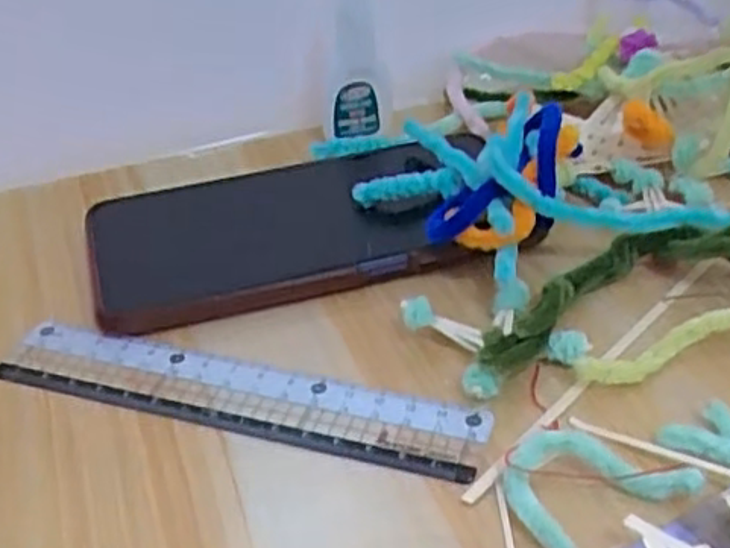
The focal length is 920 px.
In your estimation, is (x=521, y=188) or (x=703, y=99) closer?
(x=521, y=188)

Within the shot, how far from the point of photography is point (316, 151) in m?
0.393

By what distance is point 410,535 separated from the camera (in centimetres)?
24.1

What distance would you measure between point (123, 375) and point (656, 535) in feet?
0.550

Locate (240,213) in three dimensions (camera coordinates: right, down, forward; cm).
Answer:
(-4.8, -2.4, 35.9)

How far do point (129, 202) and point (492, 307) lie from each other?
15.1cm

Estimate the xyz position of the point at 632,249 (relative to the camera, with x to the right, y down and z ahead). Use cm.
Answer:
(9.6, -0.9, 32.5)

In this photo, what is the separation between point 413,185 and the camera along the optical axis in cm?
35.0

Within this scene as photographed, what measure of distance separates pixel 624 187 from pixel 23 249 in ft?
0.782

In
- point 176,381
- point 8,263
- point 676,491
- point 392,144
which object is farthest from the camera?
point 392,144

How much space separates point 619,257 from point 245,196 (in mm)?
145

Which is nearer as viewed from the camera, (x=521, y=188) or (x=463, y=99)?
(x=521, y=188)

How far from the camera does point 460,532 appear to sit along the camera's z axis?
242 mm

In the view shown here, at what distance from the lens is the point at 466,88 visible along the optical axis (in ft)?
1.425

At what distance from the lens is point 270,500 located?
25.8 centimetres

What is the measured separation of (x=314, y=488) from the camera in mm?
259

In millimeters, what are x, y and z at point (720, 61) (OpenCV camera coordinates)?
(145, -87, 369)

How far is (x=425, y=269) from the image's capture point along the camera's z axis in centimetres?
33.2

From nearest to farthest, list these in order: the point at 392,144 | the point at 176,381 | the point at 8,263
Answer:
the point at 176,381 → the point at 8,263 → the point at 392,144

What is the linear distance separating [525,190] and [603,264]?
3.8 cm

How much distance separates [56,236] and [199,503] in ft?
0.500

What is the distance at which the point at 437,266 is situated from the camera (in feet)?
1.088

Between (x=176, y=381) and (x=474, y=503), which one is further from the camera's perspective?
(x=176, y=381)
